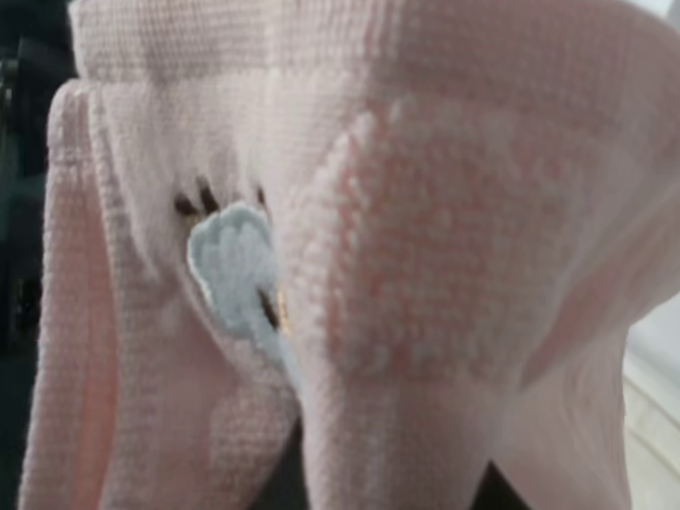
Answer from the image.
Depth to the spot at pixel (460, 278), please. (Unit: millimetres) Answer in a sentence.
From the viewpoint of this photo, the spot at pixel (460, 278) is 84 millimetres away.
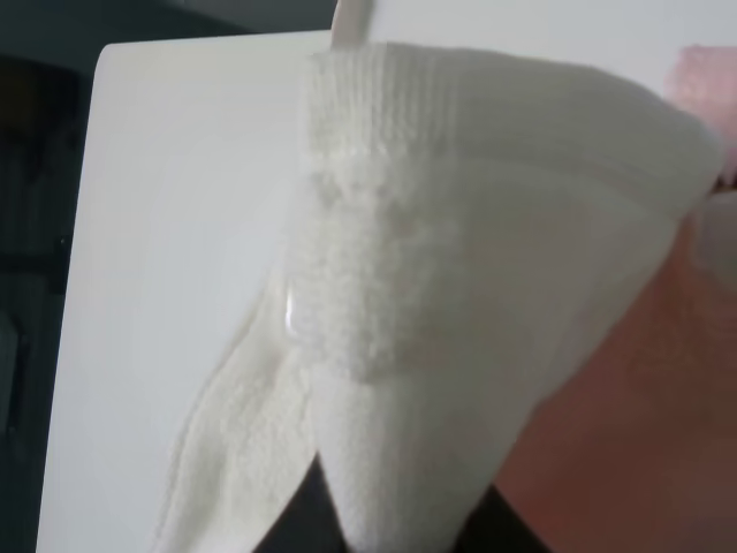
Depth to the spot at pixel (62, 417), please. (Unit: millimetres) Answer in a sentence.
From the viewpoint of this photo, the spot at pixel (62, 417) is 616 millimetres away.
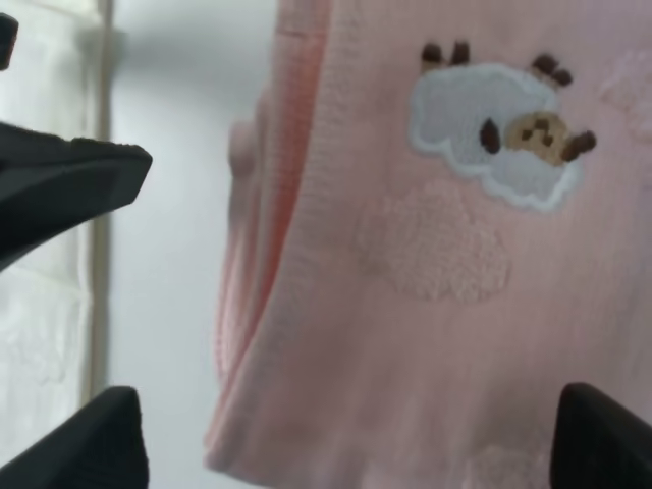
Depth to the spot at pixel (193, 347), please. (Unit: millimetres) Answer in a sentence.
From the viewpoint of this photo, the spot at pixel (193, 347) is 259 millimetres away.
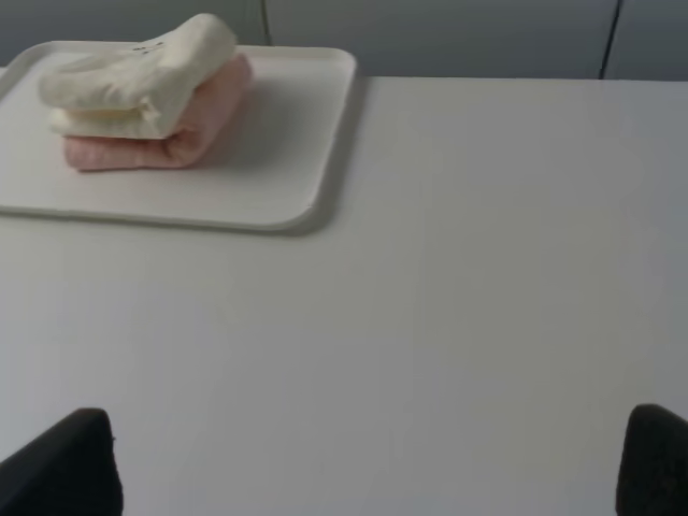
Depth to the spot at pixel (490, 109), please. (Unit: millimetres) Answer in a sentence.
From the viewpoint of this photo, the spot at pixel (490, 109) is 588 millimetres away.
